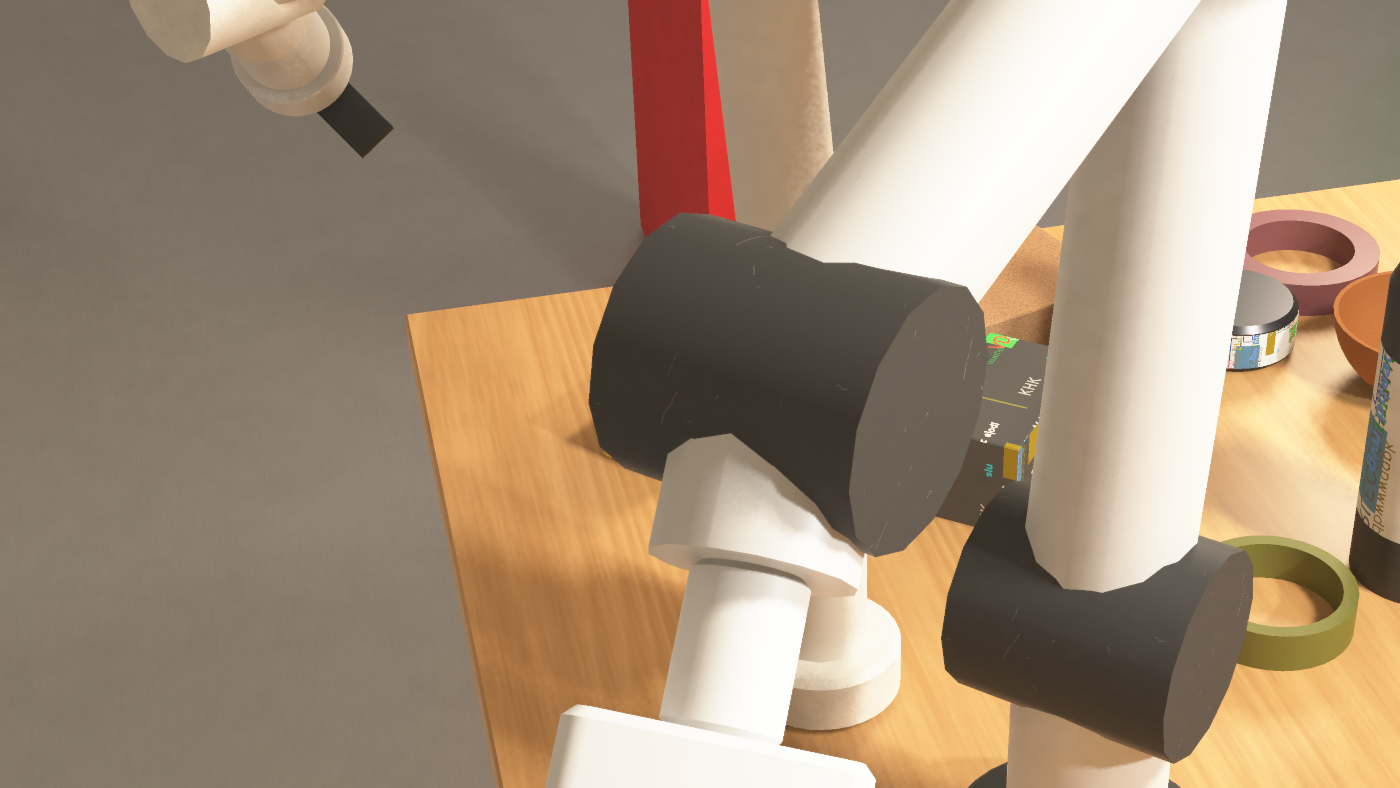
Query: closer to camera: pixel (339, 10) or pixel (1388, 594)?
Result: pixel (1388, 594)
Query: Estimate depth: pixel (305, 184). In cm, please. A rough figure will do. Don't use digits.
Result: three hundred twenty-three centimetres
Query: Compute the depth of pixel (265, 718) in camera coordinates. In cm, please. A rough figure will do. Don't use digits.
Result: two hundred twenty-five centimetres
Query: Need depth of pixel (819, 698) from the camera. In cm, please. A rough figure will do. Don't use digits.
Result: one hundred nineteen centimetres
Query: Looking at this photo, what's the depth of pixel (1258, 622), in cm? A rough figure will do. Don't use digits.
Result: one hundred twenty-seven centimetres
